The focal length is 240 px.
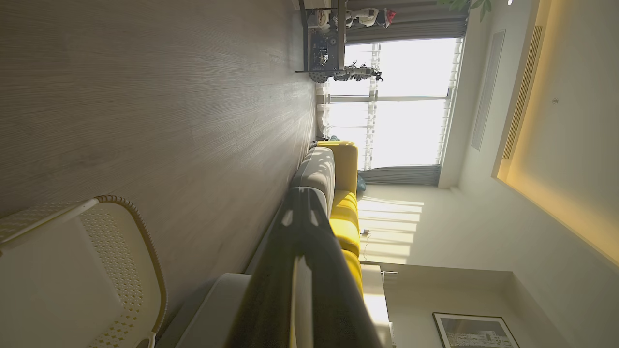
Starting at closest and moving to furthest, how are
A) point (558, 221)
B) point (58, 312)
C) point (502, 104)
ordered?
point (58, 312), point (558, 221), point (502, 104)

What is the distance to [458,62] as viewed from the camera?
11.404 feet

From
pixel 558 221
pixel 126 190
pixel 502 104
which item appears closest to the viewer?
pixel 126 190

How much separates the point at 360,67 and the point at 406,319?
2839mm

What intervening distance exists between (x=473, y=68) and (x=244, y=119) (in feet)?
12.366

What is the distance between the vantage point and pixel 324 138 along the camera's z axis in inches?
148.75

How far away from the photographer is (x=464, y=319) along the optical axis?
82.69 inches

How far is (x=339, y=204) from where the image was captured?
2671mm

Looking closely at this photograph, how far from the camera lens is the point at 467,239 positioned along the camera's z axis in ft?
9.184

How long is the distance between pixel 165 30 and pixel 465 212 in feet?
12.991

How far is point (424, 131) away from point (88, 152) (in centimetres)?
422.8

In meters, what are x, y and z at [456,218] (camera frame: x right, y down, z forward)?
(2.047, 0.715, 3.212)

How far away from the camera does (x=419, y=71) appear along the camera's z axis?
11.766 feet

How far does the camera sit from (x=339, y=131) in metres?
3.914

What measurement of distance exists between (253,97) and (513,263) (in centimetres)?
315.3

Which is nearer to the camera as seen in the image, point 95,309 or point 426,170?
point 95,309

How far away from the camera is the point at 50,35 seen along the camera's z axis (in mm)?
358

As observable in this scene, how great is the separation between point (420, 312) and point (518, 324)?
969mm

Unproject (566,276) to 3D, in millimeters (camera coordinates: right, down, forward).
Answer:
(2302, 985, 1959)

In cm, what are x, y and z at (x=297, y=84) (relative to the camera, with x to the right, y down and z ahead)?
(-10.5, -79.4, 229.7)

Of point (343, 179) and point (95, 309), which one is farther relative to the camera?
point (343, 179)

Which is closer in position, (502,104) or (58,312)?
(58,312)

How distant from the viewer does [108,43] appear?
18.07 inches
